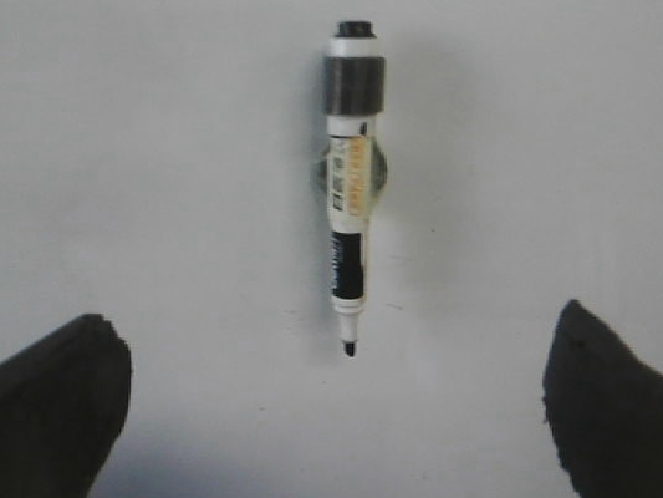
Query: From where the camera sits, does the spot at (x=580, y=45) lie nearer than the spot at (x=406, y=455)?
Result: yes
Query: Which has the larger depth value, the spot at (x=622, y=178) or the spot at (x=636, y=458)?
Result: the spot at (x=622, y=178)
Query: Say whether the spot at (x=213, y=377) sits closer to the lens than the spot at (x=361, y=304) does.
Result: no
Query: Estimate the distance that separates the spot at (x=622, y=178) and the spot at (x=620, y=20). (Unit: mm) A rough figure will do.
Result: 65 millimeters
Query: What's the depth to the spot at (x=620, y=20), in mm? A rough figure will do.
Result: 239 millimeters
